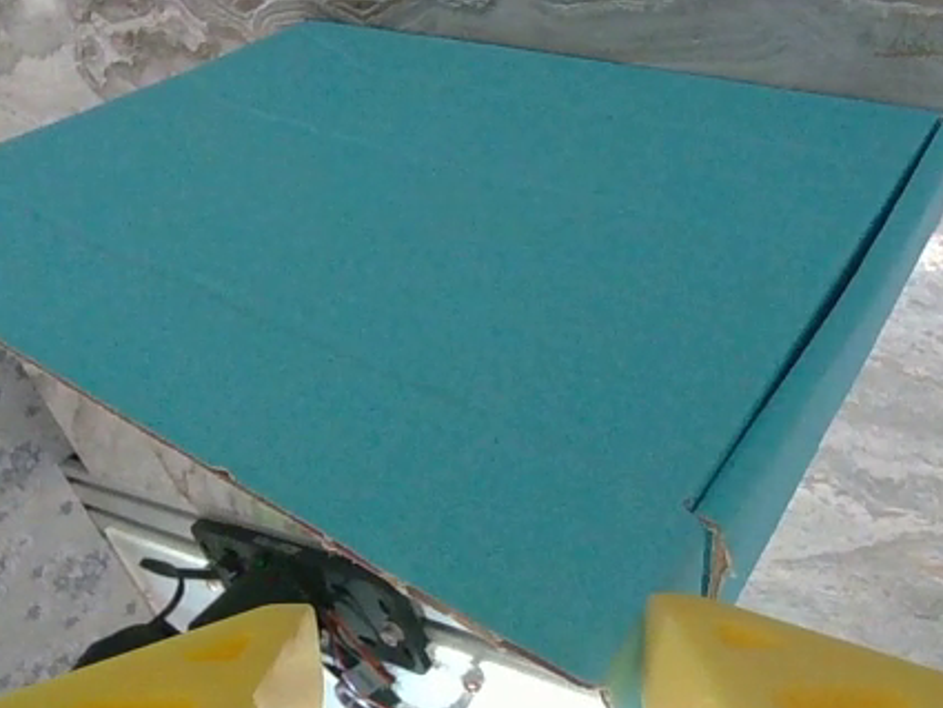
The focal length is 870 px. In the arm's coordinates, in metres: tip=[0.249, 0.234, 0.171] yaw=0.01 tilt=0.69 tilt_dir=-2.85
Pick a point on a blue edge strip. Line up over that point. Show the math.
Blue edge strip: pixel (746, 498)
Spot straight below the gripper: (565, 541)
Gap right in the image ≈ 0.014 m
Gap up in the image ≈ 0.000 m
Image right, in the arm's axes = (cos(yaw), sin(yaw)) = (cos(0.01), sin(0.01)) = (1.000, 0.010)
Image up, in the arm's axes = (-sin(yaw), cos(yaw)) = (-0.010, 1.000)
Move = gap right × image right + gap up × image up = 0.014 × (1.000, 0.010) + 0.000 × (-0.010, 1.000) = (0.014, 0.000) m
Target = tip + move = (0.249, 0.234) + (0.014, 0.000) = (0.263, 0.234) m
Length of the move = √(0.014² + 0.000²) = 0.014 m
Already lined up (within 0.02 m)? 0.014 < 0.02, so yes
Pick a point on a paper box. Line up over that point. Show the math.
Paper box: pixel (524, 320)
Spot straight below the gripper: (565, 541)
Gap right in the image ≈ -0.030 m
Gap up in the image ≈ 0.001 m
Image right, in the arm's axes = (cos(yaw), sin(yaw)) = (cos(0.01), sin(0.01)) = (1.000, 0.010)
Image up, in the arm's axes = (-sin(yaw), cos(yaw)) = (-0.010, 1.000)
Move = gap right × image right + gap up × image up = -0.030 × (1.000, 0.010) + 0.001 × (-0.010, 1.000) = (-0.030, 0.001) m
Target = tip + move = (0.249, 0.234) + (-0.030, 0.001) = (0.219, 0.235) m
Length of the move = √((-0.030)² + 0.001²) = 0.030 m
Already lined up (within 0.02 m)? 0.030 ≥ 0.02, so no
